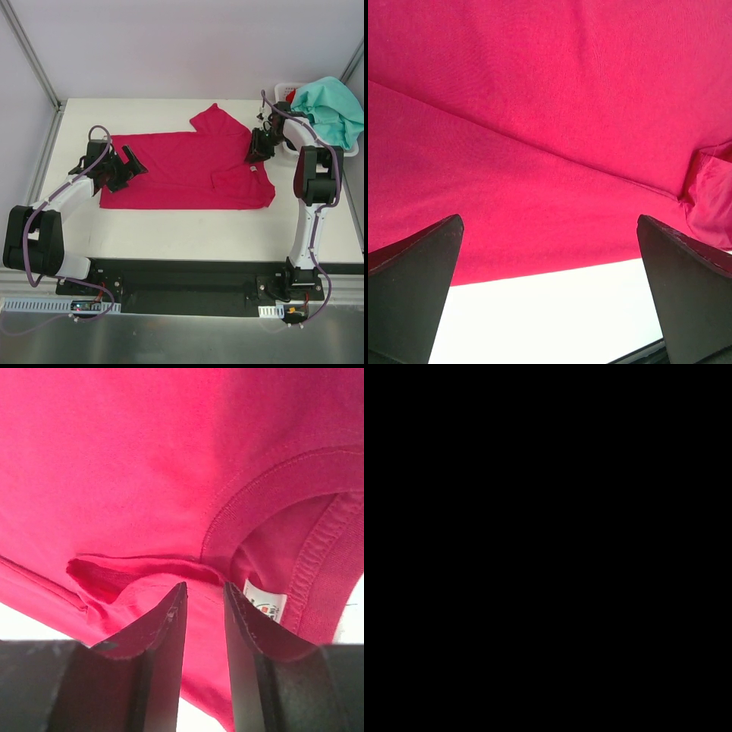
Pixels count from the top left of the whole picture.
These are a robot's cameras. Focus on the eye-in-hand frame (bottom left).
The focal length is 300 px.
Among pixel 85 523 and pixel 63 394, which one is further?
pixel 85 523

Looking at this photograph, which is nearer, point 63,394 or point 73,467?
point 63,394

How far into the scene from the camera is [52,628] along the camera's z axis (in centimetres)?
37.2

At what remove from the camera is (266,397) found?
0.108 meters

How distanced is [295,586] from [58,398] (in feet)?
0.528

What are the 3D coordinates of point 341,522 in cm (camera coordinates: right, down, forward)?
(6.7, -1.2, 11.9)

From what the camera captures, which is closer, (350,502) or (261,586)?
(350,502)

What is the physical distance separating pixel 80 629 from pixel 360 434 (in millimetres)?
315

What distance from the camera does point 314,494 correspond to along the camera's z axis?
11.6 cm

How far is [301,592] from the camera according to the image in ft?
0.484

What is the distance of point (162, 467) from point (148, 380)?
40mm

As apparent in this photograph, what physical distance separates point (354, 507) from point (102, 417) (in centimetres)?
12.9

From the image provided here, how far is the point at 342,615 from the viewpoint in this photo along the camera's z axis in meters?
0.150

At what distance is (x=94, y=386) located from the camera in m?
0.149

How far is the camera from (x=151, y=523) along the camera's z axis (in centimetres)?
18.2

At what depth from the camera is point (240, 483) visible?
0.440ft

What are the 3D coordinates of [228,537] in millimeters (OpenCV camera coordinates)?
(24, -7, 155)

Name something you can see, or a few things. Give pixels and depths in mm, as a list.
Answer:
- small white label (267,605): 154 mm
